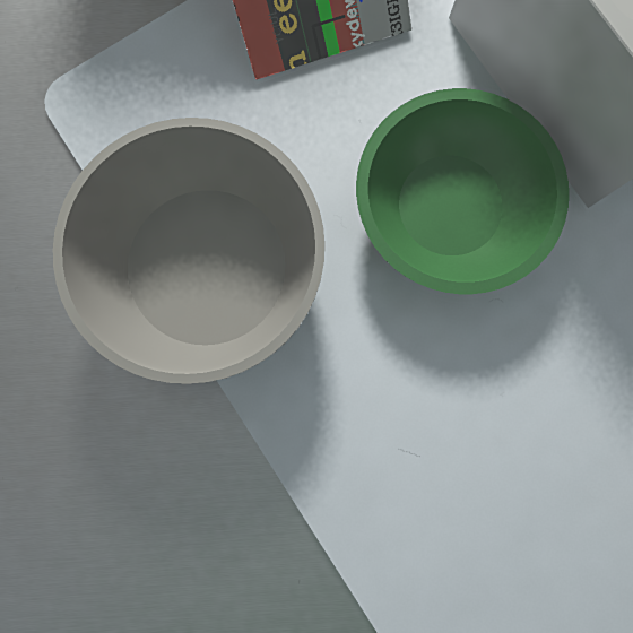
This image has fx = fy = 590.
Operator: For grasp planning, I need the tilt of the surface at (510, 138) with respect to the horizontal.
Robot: 55°.
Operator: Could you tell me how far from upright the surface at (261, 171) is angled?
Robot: 20°.
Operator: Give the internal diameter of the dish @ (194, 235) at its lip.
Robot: 0.09 metres.
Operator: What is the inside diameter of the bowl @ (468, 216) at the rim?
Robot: 0.08 metres.
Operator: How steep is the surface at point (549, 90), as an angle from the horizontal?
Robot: 90°.
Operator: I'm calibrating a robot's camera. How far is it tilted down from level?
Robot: 83°.
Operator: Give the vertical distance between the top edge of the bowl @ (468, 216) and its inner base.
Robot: 0.02 metres.
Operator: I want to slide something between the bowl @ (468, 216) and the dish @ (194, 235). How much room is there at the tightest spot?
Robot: 0.02 metres.
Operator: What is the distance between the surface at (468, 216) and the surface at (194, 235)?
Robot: 0.12 metres.
